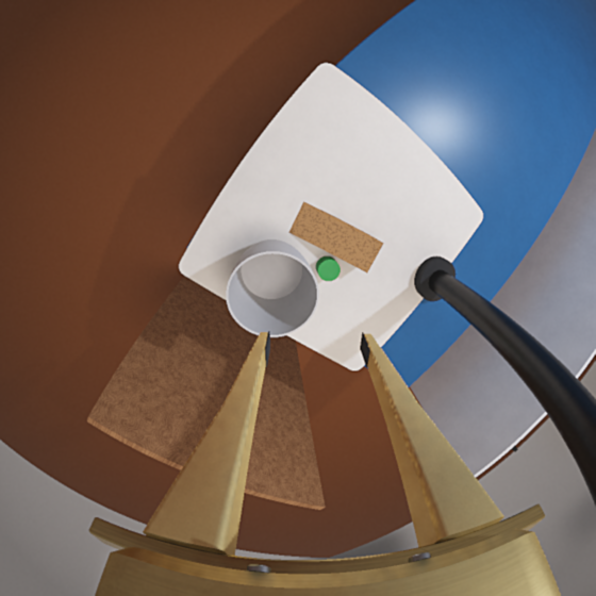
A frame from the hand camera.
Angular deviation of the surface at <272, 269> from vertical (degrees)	90 degrees
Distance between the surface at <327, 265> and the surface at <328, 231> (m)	0.055 m
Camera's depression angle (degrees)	65 degrees
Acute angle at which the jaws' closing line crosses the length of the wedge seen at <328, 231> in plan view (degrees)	25 degrees
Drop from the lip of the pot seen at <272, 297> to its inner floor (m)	0.107 m
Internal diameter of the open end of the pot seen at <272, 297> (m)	0.119 m
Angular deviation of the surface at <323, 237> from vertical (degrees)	73 degrees
